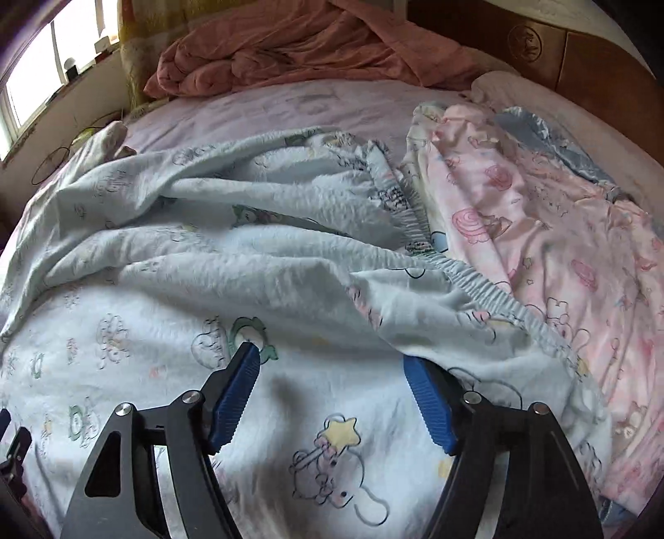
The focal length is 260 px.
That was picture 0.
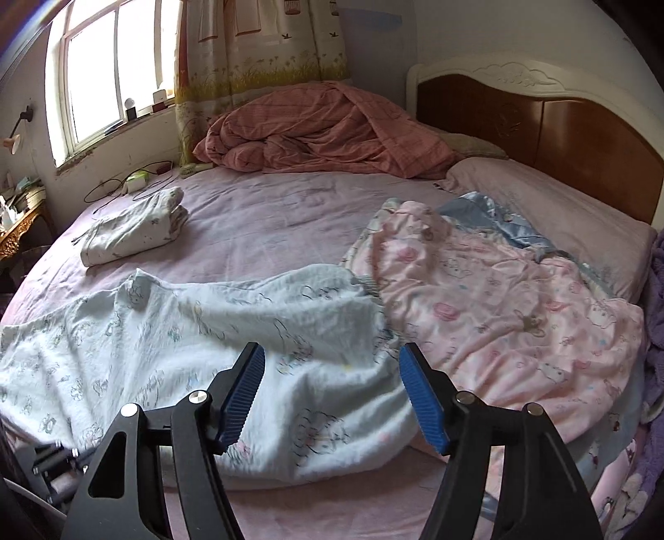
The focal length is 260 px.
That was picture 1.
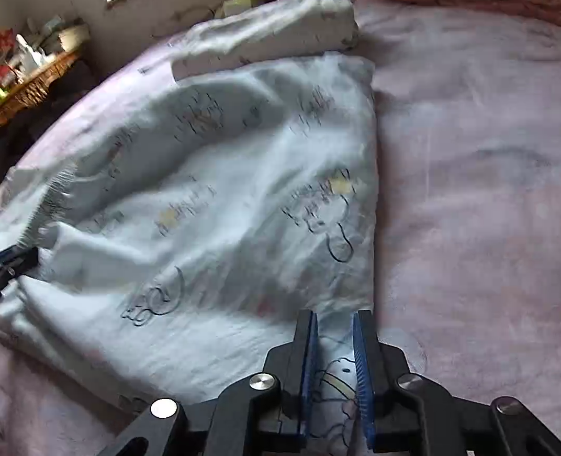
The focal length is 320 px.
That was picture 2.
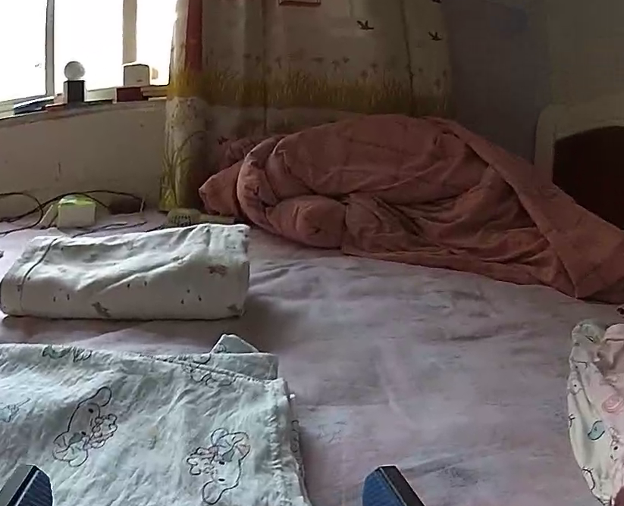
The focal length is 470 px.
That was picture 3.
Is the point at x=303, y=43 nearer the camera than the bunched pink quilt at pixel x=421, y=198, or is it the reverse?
the bunched pink quilt at pixel x=421, y=198
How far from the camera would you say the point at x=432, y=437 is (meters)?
~0.322 meters
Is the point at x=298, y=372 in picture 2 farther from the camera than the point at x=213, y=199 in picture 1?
no
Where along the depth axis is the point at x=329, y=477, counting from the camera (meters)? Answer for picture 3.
~0.267 meters
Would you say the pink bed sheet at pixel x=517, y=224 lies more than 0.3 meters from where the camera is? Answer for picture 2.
no
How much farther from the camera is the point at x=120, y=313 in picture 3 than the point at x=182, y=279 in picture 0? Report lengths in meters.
0.356 meters
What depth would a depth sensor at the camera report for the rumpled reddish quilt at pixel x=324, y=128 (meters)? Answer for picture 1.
~0.785 meters
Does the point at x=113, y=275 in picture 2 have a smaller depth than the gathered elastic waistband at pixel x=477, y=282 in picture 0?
no
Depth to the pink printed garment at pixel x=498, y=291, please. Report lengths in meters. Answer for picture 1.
~0.291 meters
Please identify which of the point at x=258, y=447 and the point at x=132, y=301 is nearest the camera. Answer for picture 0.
the point at x=258, y=447
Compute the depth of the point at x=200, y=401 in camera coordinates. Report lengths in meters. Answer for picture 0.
~0.069 meters
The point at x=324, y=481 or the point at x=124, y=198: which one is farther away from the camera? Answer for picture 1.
the point at x=124, y=198
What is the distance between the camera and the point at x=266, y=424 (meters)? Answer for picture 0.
~0.108 meters
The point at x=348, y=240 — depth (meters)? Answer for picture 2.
~0.143 meters
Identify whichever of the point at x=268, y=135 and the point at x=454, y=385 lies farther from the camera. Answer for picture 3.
the point at x=268, y=135
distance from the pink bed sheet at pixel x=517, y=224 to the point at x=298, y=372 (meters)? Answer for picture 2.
~0.142 meters
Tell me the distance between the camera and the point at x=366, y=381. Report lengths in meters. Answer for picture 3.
~0.412 meters
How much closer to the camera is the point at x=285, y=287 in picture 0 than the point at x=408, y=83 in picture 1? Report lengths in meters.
0.965 meters
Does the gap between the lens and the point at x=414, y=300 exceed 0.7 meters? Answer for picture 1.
no
